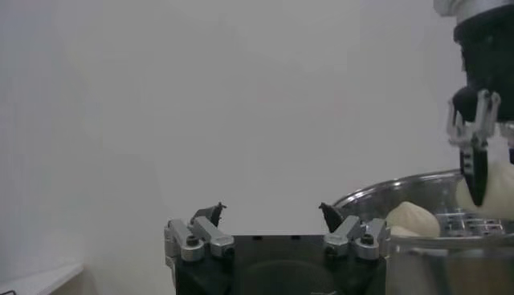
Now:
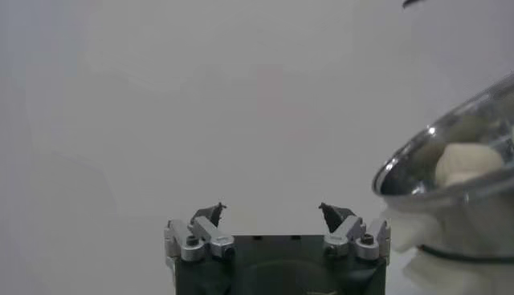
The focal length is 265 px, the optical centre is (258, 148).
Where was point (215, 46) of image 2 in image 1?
[247, 23]
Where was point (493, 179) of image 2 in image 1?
[421, 244]
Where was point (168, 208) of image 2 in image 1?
[142, 152]
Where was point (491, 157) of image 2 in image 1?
[431, 225]
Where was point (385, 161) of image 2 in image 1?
[349, 191]
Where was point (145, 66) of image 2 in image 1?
[174, 11]
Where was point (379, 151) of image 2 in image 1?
[349, 180]
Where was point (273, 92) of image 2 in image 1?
[281, 89]
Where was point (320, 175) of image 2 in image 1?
[290, 180]
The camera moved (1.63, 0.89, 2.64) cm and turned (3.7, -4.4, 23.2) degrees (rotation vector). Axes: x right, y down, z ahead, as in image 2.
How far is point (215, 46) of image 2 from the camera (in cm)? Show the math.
Match in image 1: (247, 23)
Lens distortion: small
Without the rotation = (247, 23) rotated by (-3.7, 4.4, -23.2) degrees = (223, 54)
Disparity in x = 223 − 215 = 8 px, too small to triangulate
Depth ≈ 66.6 cm
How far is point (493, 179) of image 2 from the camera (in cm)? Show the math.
Match in image 1: (421, 244)
Lens distortion: small
Without the rotation = (421, 244) rotated by (-3.7, 4.4, -23.2) degrees = (484, 187)
Disparity in x = 484 − 493 = -9 px, too small to triangulate
Depth ≈ 18.3 cm
